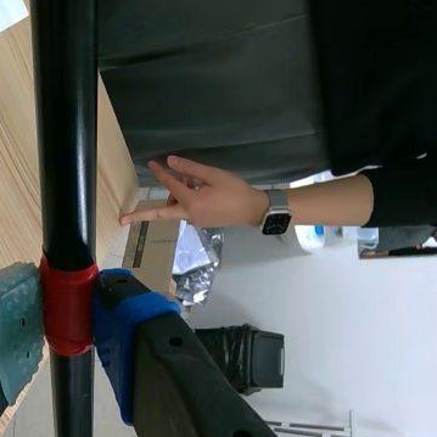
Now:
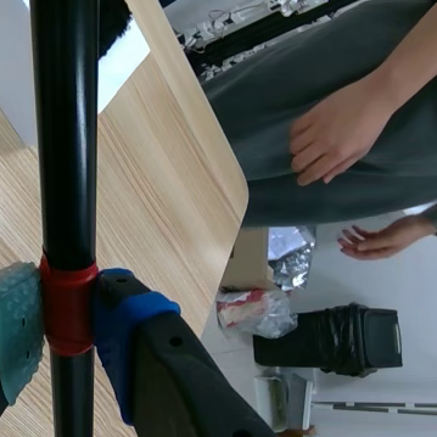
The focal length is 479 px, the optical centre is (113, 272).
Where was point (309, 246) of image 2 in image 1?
[213, 265]
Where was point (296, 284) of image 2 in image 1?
[196, 300]
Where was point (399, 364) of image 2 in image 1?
[281, 385]
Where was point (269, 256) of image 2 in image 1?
[174, 270]
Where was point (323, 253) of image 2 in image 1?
[224, 274]
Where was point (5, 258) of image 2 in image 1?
out of view
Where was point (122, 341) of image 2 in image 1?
on the gripper
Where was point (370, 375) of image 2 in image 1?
[254, 394]
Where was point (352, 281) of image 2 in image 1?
[248, 303]
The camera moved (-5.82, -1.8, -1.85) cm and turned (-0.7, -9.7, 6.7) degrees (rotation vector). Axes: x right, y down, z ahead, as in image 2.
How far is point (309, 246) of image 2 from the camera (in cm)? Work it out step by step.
Match in image 1: (213, 265)
Lens distortion: small
Without the rotation = (213, 265) rotated by (0.7, 9.7, -6.7) degrees = (300, 241)
Shift in x = 300 - 309 = -9 px, too small to triangulate
Depth by eye ≈ 204.4 cm
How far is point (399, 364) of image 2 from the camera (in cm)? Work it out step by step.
Match in image 1: (281, 385)
Lens distortion: too large to triangulate
Depth by eye ≈ 190.1 cm
